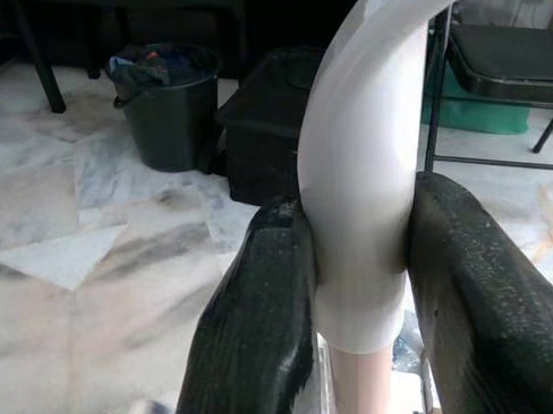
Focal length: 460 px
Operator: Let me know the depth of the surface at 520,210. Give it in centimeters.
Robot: 112.0cm
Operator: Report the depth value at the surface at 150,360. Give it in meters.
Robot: 0.845m
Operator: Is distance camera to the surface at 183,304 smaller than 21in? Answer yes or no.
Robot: no
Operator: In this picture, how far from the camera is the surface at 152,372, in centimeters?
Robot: 82.8cm
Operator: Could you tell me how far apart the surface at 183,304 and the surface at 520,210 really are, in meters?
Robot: 0.847m
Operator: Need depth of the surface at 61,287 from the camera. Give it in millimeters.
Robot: 964mm
